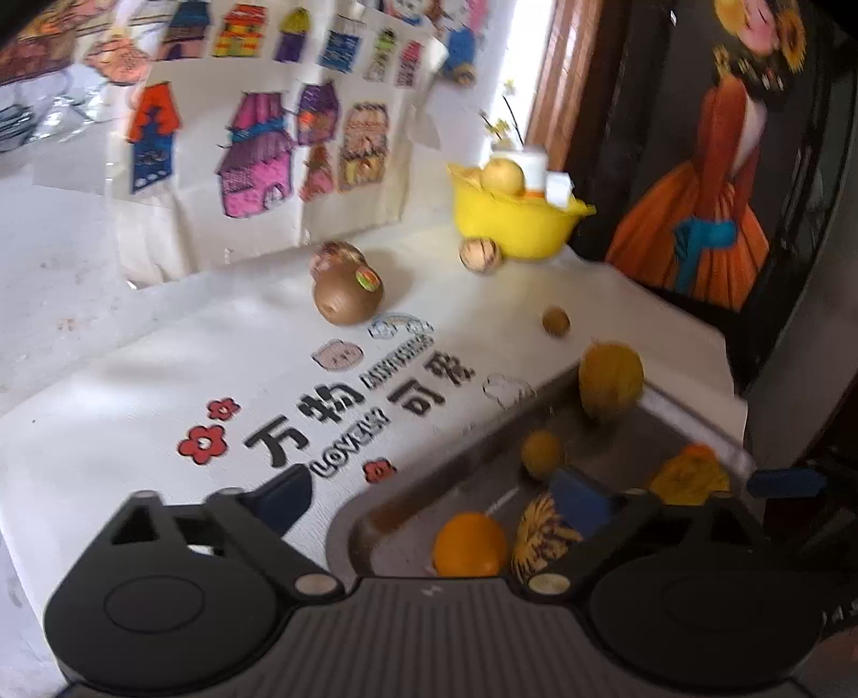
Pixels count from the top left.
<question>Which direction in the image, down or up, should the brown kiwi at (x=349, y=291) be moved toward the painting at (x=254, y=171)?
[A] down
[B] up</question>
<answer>[B]</answer>
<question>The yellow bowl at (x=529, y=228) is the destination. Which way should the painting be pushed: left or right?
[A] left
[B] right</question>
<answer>[B]</answer>
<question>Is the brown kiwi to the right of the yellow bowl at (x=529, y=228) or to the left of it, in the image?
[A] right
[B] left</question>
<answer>[B]</answer>
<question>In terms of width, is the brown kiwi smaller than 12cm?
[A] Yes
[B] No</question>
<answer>[A]</answer>
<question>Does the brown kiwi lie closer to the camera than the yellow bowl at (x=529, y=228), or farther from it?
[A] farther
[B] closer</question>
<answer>[B]</answer>
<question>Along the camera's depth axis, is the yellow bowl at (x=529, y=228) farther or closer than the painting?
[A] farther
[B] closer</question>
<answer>[A]</answer>
